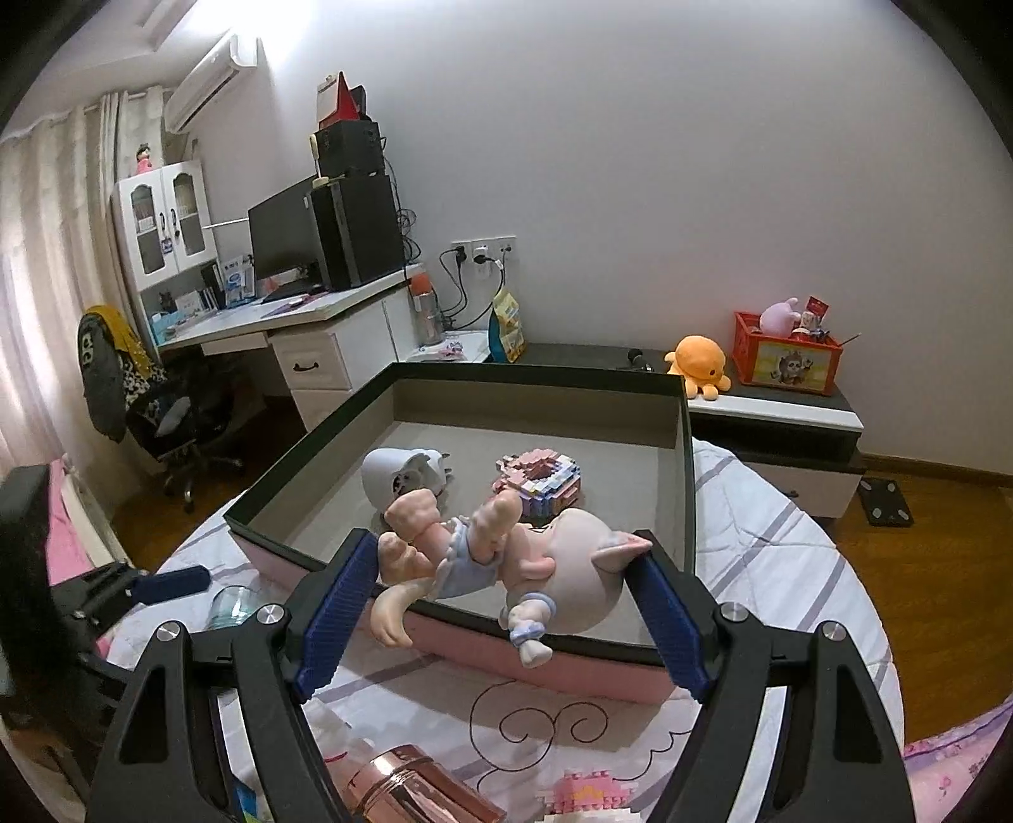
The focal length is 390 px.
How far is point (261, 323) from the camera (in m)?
1.045
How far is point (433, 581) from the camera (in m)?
0.102
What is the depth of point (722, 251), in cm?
94.7
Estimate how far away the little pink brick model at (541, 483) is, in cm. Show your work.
Physical size ≈ 5.8 cm
Endpoints: (493, 483), (580, 483)
Size in pixels = 580 - 493 = 87 px
Distance = focal length · physical size / size in pixels = 390 · 5.8 / 87 = 26.0 cm
